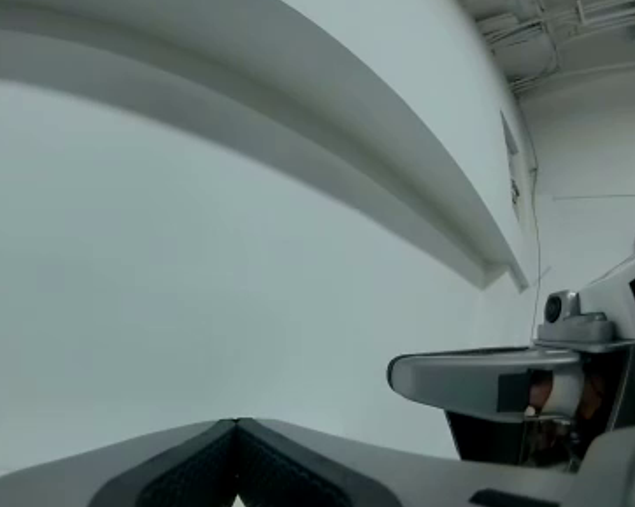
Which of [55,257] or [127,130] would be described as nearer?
[55,257]

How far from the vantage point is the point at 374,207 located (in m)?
0.703

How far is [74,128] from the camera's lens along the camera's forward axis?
0.840 ft

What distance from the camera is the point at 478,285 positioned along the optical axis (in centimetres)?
133.0

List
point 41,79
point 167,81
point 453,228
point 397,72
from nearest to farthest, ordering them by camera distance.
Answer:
1. point 41,79
2. point 167,81
3. point 397,72
4. point 453,228

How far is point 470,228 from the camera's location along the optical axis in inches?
42.90

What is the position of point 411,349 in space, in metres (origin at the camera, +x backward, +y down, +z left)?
(-0.832, 0.296, -0.309)

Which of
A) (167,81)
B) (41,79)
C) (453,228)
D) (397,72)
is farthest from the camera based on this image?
(453,228)

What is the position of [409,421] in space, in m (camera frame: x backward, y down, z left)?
(-0.862, 0.580, -0.362)

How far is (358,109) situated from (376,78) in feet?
0.305

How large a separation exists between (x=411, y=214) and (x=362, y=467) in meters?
0.841

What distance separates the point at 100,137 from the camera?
283 mm

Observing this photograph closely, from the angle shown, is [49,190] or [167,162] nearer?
[49,190]

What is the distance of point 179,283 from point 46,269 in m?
0.192

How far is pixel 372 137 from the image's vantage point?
0.637m

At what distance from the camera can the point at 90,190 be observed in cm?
27.1

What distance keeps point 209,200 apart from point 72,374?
0.337 m

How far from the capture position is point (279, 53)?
0.410 meters

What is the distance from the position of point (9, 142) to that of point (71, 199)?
126 millimetres

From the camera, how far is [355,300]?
63.4 cm

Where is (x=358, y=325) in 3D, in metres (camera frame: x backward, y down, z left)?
(-0.642, 0.170, -0.103)

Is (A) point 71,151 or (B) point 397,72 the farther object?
(B) point 397,72

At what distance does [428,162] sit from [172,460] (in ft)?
2.565
